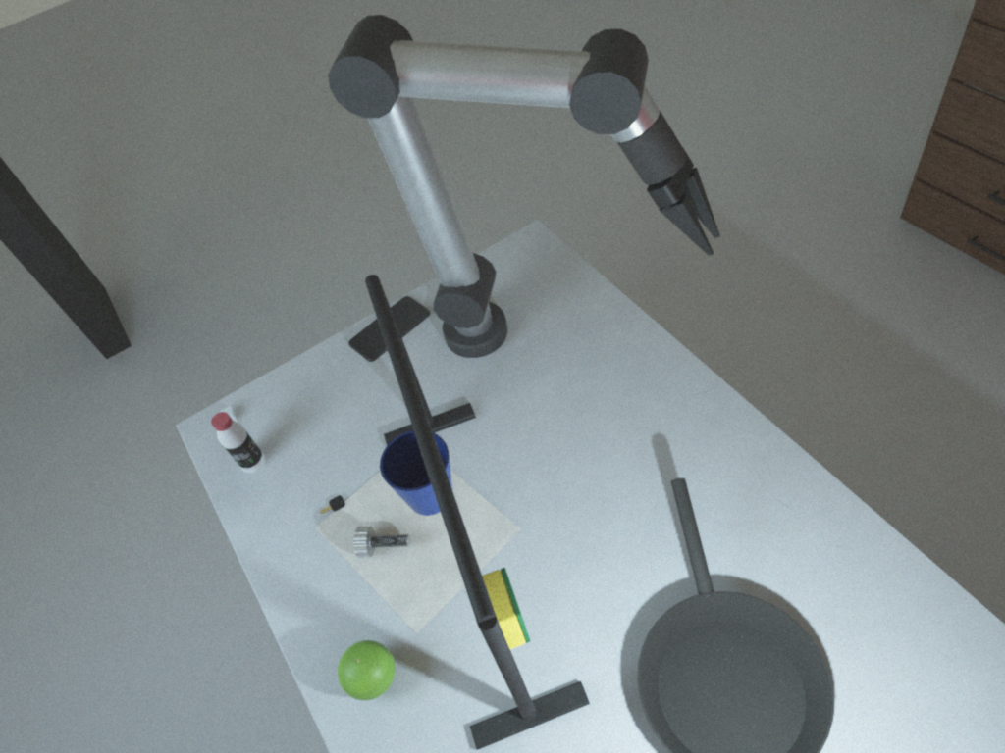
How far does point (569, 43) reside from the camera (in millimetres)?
3324

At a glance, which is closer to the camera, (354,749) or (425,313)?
(354,749)

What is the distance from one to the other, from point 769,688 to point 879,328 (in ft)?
4.898

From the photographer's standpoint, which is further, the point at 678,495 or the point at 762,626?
the point at 678,495

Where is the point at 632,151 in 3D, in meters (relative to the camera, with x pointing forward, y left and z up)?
(1.030, -0.175, 0.303)

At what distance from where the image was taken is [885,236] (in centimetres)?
239.0

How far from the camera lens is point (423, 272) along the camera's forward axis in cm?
259.2

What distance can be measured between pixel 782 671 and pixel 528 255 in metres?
0.895

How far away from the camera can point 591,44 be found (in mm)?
991

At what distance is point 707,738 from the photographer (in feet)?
3.191

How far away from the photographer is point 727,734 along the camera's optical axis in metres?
0.972

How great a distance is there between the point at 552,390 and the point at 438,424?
8.14 inches

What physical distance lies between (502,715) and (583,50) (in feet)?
2.911

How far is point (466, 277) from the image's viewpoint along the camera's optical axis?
1287 mm

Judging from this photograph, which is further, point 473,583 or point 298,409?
point 298,409

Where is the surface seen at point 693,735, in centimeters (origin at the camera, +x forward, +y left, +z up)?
(97.7, -24.4, -45.9)

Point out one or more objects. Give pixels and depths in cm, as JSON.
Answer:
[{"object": "bolt", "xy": [371, 541], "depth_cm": 117.7}, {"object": "sponge", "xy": [506, 607], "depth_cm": 79.9}]

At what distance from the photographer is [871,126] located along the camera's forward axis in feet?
8.898
